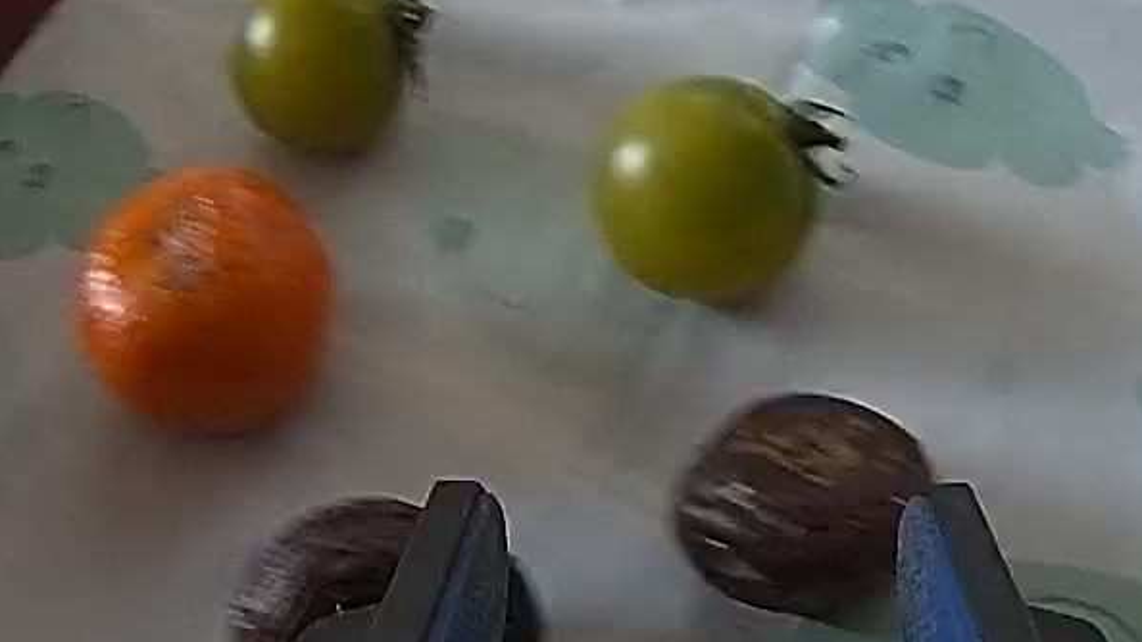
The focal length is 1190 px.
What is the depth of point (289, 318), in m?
0.169
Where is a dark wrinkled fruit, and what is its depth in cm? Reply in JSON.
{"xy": [796, 489], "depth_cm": 14.9}
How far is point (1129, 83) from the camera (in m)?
0.230
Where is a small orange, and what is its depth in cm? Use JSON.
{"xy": [208, 271], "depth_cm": 16.3}
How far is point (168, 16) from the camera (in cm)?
25.1
